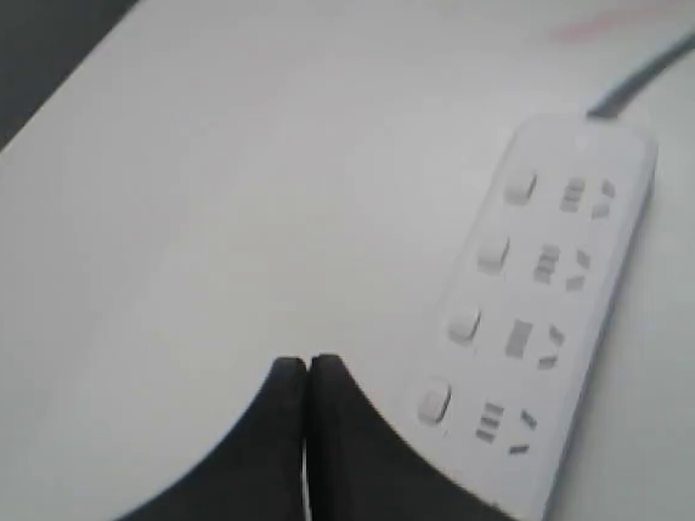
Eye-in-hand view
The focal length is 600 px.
the strip at pixel (549, 305) separation from fingertips (cm): 19.7
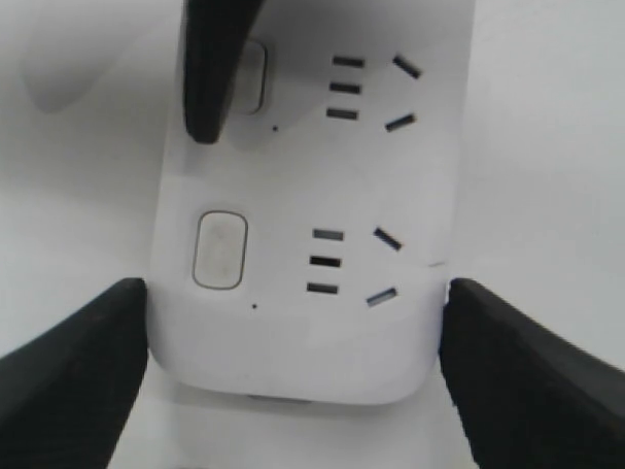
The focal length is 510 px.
the end switch at pixel (220, 249) separation from fingertips (cm): 2.8
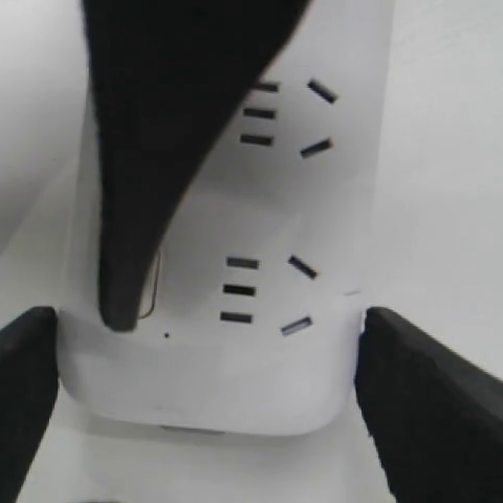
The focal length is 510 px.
the end switch at pixel (153, 294) separation from fingertips (cm): 2.2
